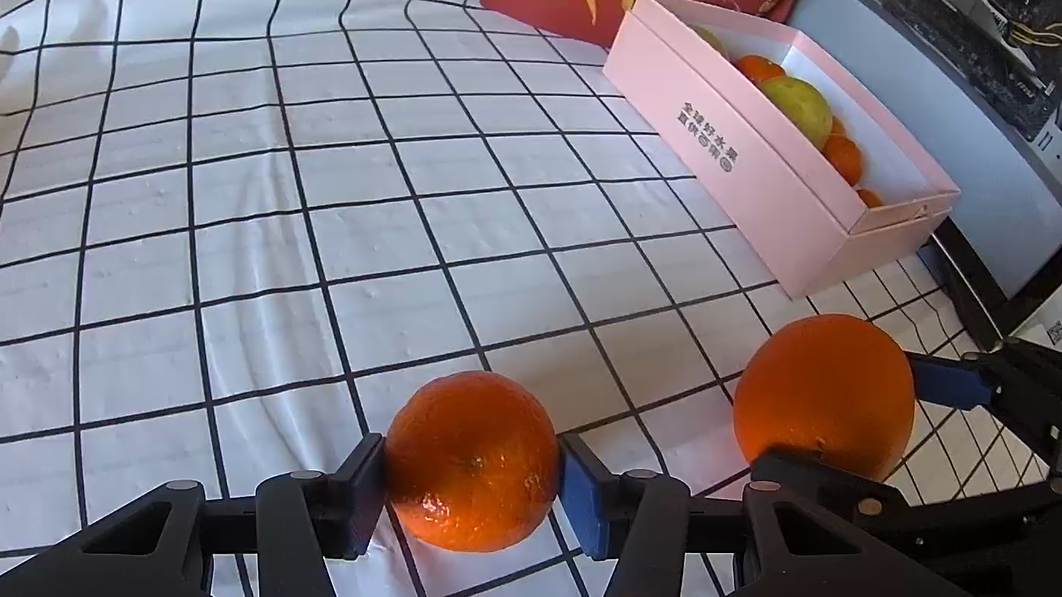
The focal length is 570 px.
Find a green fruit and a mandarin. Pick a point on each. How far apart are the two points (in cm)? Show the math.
Green fruit: pixel (793, 95), depth ≈ 29.6 cm
Mandarin: pixel (468, 451), depth ≈ 12.5 cm
Difference in the image plane ≈ 26.4 cm
Depth difference = 29.6 − 12.5 = 17.1 cm
Total distance = √(difference in the image plane² + depth difference²) = √(26.4² + 17.1²) = 31.5 cm
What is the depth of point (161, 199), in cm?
20.8
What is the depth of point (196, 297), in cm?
18.7
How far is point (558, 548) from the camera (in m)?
0.164
